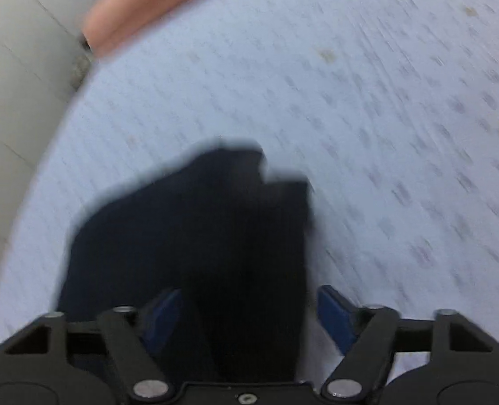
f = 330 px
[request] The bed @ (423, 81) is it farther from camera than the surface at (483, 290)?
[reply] yes
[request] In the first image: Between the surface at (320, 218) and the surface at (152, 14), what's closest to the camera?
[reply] the surface at (320, 218)
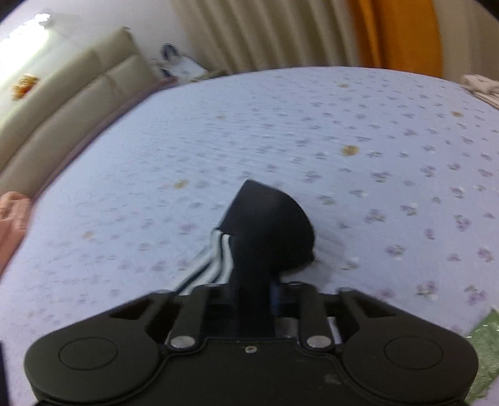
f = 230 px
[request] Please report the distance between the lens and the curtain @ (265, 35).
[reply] 923 millimeters
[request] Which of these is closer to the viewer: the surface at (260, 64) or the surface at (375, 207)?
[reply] the surface at (375, 207)
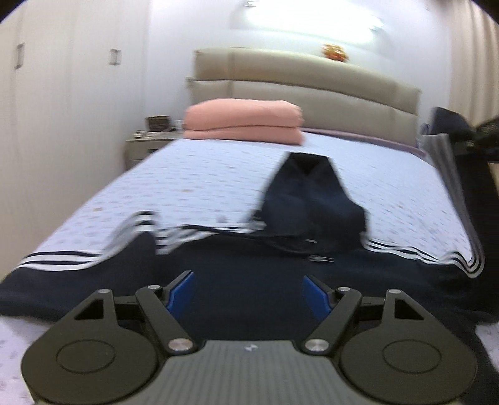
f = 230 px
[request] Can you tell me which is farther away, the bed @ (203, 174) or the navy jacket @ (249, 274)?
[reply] the bed
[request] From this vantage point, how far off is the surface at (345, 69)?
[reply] 1306 millimeters
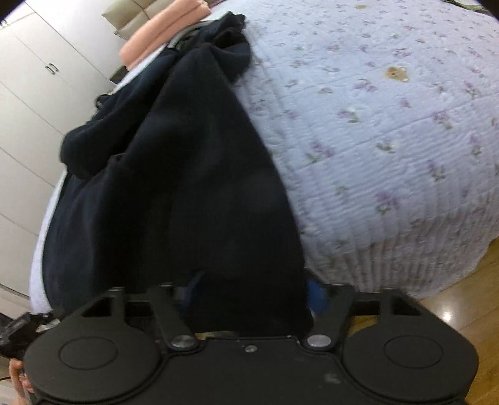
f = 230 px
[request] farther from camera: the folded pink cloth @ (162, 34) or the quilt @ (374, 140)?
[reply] the folded pink cloth
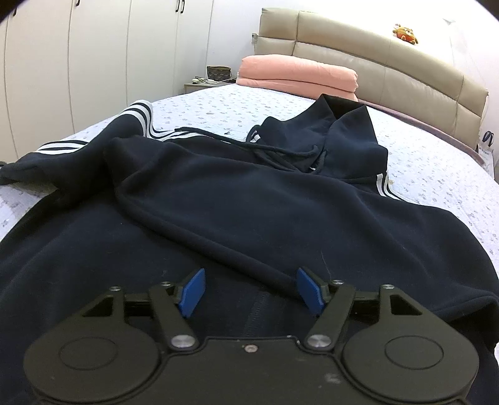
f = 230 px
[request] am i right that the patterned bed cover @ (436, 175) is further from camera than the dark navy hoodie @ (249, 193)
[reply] yes
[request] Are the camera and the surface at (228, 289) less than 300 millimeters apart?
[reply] yes
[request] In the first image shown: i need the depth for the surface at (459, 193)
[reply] 225 millimeters
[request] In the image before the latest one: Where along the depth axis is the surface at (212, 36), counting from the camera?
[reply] 259 millimeters
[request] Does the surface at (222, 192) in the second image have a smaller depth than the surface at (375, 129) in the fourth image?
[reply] no
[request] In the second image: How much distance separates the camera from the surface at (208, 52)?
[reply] 1307 millimeters
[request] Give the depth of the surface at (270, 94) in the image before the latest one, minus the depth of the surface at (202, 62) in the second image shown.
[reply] -1266 millimeters
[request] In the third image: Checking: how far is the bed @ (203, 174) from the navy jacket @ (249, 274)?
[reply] 408 millimeters
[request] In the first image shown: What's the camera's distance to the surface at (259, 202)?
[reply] 223 millimeters
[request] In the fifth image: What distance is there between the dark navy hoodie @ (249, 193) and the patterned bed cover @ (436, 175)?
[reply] 541 millimeters
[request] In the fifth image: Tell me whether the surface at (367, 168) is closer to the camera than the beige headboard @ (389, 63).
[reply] yes
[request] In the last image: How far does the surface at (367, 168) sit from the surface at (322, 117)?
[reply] 233 millimeters
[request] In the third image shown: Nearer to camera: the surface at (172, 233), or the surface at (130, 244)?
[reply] the surface at (130, 244)
